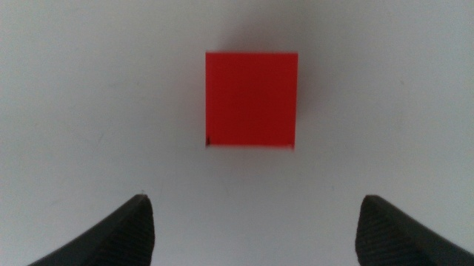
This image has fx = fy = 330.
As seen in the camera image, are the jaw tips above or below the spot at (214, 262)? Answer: Above.
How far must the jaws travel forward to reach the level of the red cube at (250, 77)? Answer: 3.0 inches.
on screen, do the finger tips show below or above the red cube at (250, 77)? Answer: Below.
